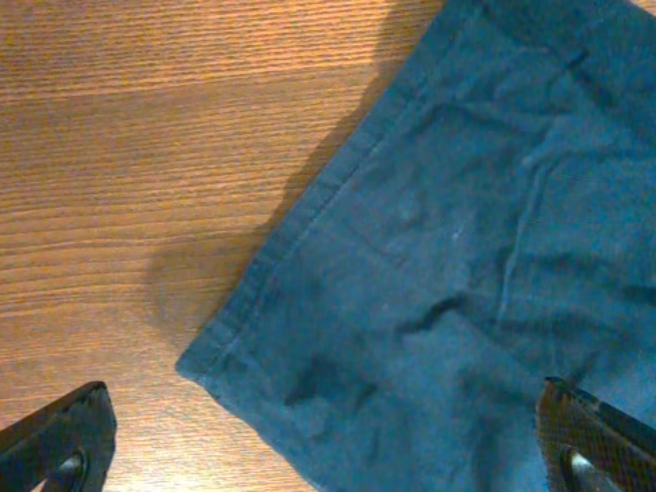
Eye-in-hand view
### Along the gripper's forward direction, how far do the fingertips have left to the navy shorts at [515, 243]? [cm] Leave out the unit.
12.6

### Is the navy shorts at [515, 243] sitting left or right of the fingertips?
right

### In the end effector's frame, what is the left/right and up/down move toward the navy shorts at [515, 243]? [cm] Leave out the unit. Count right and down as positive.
[9.3, 2.2]

